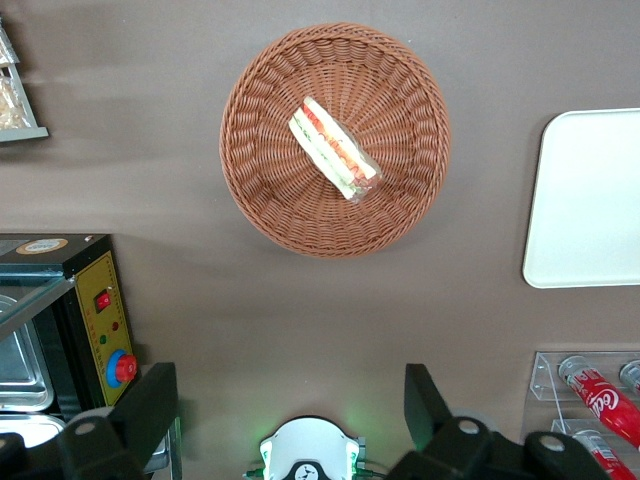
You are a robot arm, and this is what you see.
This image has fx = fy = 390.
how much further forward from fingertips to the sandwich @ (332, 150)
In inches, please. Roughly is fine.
12 inches
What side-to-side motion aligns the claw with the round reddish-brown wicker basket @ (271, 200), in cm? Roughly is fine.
6 centimeters left
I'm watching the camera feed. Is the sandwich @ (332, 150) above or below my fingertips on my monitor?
Above
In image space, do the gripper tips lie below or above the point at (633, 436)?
Above
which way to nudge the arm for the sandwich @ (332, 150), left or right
Right
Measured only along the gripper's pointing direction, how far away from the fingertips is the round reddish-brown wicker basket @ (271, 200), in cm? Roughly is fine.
41 centimeters
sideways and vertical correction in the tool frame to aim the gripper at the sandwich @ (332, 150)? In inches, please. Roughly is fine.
1 inch right; 4 inches up
